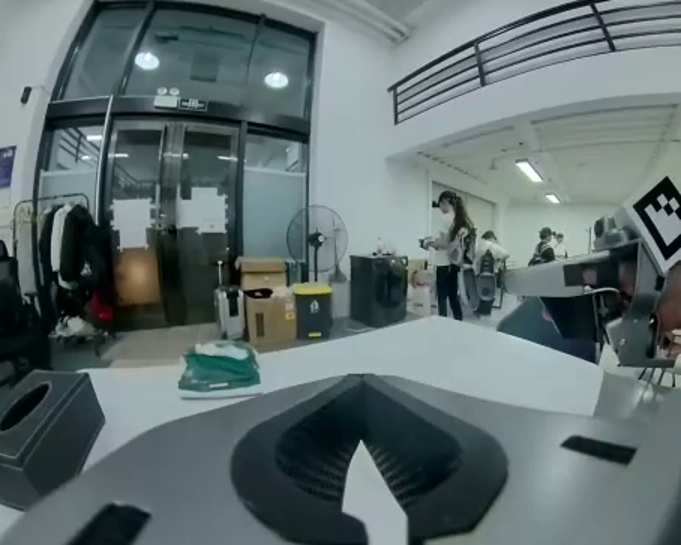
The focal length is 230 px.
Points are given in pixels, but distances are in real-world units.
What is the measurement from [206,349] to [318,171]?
9.324 feet

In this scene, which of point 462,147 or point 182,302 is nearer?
point 182,302

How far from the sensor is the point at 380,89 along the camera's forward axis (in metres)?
3.103

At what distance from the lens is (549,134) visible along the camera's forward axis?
83.57 inches

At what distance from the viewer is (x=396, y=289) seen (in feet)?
9.124

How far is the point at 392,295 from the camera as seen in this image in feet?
9.073

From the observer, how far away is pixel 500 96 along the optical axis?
5.599 ft

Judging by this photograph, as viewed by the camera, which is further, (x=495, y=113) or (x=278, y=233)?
(x=278, y=233)

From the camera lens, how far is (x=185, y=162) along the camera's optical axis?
2.261 metres

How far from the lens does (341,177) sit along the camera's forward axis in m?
2.992

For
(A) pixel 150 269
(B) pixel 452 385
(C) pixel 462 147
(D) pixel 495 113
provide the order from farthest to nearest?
1. (C) pixel 462 147
2. (A) pixel 150 269
3. (D) pixel 495 113
4. (B) pixel 452 385

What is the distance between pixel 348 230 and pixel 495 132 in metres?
2.506

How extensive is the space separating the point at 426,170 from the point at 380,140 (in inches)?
45.85

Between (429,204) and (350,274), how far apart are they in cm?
218.1

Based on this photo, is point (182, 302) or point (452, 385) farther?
point (182, 302)

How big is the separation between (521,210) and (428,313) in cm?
454.8

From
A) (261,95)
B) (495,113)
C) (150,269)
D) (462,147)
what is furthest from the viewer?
(462,147)

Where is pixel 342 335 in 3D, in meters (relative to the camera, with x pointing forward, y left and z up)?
(2.503, -0.021, -0.711)

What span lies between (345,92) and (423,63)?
1391mm

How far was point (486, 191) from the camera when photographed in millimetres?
5004

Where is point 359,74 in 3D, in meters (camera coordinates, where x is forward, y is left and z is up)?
(2.891, -0.254, 3.167)

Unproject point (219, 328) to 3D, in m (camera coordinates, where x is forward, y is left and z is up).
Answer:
(2.145, 1.227, -0.566)

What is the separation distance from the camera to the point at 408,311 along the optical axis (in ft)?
10.618
